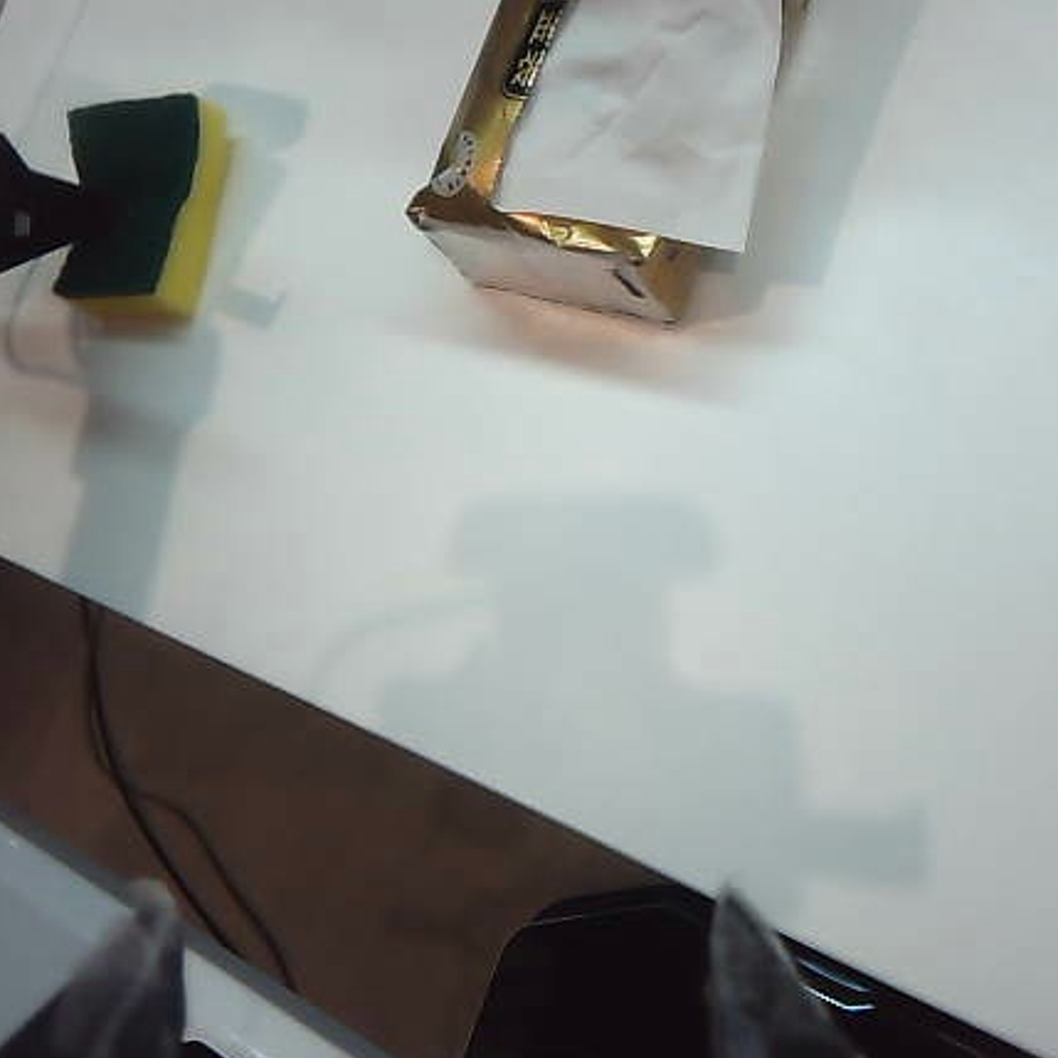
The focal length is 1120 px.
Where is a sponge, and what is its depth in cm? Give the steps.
Pixel: (156, 154)
Edges: (134, 314), (153, 98)
Apparent size = √((153 - 134)² + (314 - 98)²) = 217 px
Physical size ≈ 10.6 cm
Distance from the camera = focal length × physical size / apparent size = 1120 × 10.6 / 217 = 54.7 cm
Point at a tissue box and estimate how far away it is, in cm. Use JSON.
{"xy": [595, 265], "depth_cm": 37.9}
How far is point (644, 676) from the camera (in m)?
0.373
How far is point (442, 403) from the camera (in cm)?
44.8
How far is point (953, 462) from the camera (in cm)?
34.6
